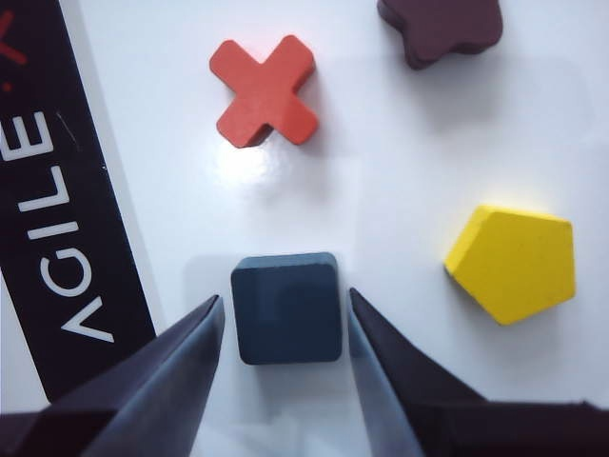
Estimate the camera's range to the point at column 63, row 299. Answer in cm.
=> roughly 19.4 centimetres
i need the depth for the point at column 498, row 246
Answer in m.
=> roughly 0.123 metres
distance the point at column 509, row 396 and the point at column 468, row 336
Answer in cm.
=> roughly 2.4 centimetres
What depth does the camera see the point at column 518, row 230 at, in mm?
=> roughly 122 millimetres
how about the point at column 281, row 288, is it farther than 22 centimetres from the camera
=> nope
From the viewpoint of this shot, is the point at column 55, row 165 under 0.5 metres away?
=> yep
